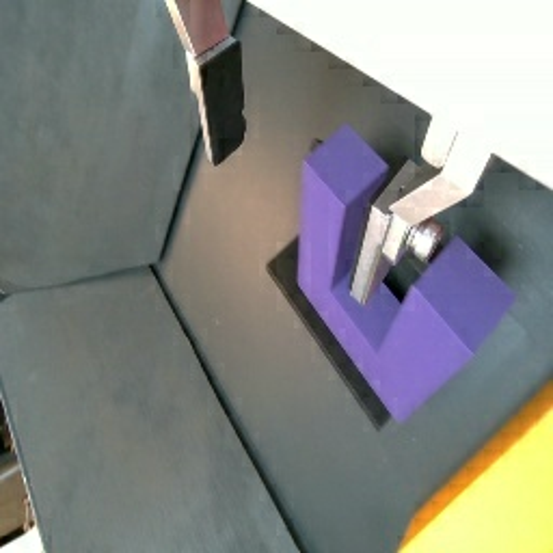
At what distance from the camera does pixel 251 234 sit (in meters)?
0.32

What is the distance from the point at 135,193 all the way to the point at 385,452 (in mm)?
315

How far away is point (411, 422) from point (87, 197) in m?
0.37

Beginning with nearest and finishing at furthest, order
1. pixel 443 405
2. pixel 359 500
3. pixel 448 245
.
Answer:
pixel 448 245
pixel 443 405
pixel 359 500

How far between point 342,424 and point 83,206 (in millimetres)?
329

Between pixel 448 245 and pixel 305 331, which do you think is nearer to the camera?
pixel 448 245

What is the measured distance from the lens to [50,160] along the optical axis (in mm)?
362

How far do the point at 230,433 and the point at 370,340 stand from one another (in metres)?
0.20

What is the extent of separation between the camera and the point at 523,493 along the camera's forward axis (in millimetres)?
169

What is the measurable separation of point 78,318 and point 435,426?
1.295 ft

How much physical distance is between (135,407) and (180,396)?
51 millimetres

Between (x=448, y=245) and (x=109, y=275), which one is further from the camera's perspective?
(x=109, y=275)

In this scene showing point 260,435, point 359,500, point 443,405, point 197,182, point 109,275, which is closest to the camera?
point 443,405

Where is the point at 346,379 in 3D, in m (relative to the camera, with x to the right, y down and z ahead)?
(0.051, 0.052, 0.227)

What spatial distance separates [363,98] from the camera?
0.790 ft

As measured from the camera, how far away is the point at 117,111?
33.7 centimetres

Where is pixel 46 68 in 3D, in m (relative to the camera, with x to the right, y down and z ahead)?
(-0.217, -0.151, 0.323)

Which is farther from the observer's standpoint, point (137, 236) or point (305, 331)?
point (137, 236)

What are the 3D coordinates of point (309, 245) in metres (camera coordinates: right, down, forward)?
(0.024, -0.014, 0.206)

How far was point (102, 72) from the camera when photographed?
1.059 feet

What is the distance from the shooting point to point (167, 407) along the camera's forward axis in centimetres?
36.1

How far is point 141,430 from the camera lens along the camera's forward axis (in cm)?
35.5

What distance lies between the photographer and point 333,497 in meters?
0.29
